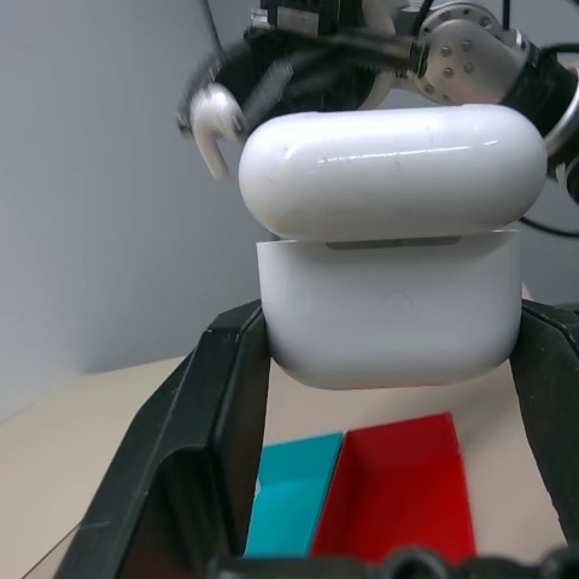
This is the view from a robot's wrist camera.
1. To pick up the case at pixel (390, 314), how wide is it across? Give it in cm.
Looks like 2.6 cm.
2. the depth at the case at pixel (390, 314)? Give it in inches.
Around 3.3 in.
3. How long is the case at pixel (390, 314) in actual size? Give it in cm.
Roughly 4.7 cm.
